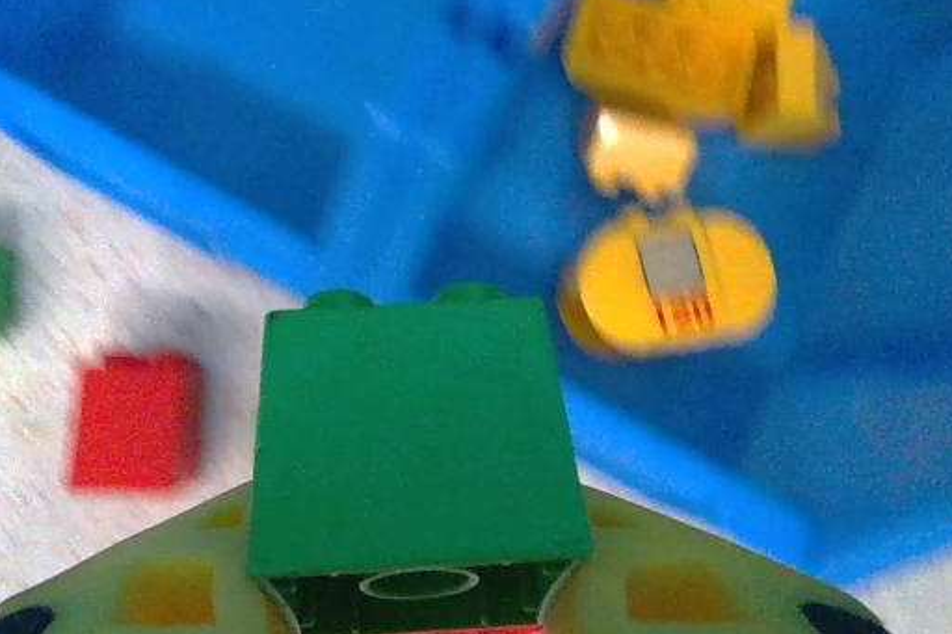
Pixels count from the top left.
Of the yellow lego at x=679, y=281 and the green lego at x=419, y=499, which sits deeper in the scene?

the yellow lego

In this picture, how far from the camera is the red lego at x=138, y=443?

214 mm

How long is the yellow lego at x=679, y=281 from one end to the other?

66 mm

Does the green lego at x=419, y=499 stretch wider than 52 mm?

no

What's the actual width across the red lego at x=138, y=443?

37 mm

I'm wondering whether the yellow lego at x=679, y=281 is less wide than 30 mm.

no

